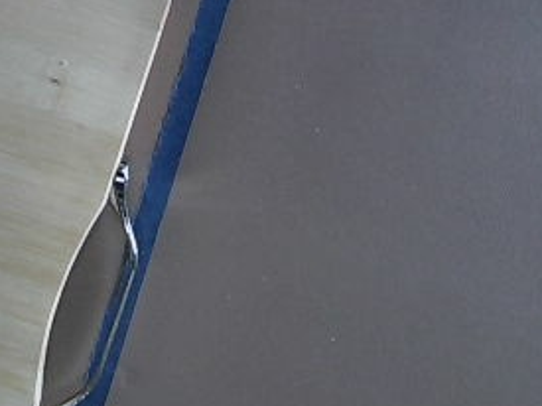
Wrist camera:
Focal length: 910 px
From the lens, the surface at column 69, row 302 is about 34.1 centimetres away.
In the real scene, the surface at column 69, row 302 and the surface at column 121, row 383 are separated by 3.7 centimetres, point to point.
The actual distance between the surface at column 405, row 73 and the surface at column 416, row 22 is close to 1.9 centimetres.
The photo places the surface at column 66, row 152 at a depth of 31.9 centimetres.
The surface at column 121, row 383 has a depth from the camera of 35.1 centimetres.
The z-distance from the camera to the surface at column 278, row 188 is 34.5 centimetres.
